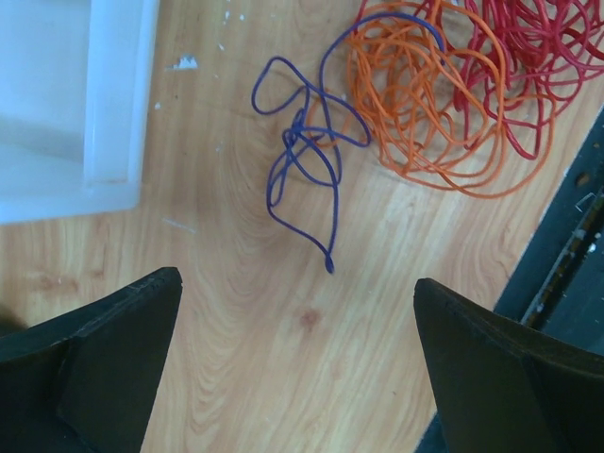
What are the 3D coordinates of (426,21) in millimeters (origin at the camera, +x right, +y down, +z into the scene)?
(57, -94, 188)

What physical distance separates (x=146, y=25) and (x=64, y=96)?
0.244 feet

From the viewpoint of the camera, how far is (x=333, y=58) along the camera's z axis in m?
0.22

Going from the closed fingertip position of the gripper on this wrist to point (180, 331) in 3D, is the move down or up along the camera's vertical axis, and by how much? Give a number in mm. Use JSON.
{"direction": "down", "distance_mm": 52}

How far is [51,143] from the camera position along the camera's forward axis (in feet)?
0.75

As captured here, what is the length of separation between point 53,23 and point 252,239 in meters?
0.16

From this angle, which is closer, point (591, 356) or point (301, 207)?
point (591, 356)

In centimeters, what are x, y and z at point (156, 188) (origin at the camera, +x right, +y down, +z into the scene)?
(-8.7, -2.3, 24.2)

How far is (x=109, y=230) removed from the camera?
0.824ft

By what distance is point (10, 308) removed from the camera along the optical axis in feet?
0.89

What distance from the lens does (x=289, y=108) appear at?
8.89 inches

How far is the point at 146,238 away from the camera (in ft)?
0.83

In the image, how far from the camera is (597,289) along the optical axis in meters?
0.27

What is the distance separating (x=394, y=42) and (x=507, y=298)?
7.41 inches

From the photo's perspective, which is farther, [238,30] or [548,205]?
[548,205]

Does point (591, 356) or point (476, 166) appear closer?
point (591, 356)

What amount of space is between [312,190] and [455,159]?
0.08 metres

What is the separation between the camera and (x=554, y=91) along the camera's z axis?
0.730ft

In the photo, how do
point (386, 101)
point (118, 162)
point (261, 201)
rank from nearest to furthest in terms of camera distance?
point (118, 162) < point (386, 101) < point (261, 201)

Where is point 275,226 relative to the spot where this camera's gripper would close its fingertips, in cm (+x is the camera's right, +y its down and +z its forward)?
(-1.4, -2.0, 10.1)

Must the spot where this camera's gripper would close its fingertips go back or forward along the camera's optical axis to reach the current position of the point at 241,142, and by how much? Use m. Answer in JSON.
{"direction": "forward", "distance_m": 0.083}

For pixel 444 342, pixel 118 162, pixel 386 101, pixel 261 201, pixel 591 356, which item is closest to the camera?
pixel 591 356

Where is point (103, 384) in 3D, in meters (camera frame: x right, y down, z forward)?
(-0.046, 0.036, 0.092)

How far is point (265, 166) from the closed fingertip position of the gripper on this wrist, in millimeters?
106

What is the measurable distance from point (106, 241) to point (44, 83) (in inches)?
3.75

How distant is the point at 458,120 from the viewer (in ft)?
0.74

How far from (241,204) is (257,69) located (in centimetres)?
7.7
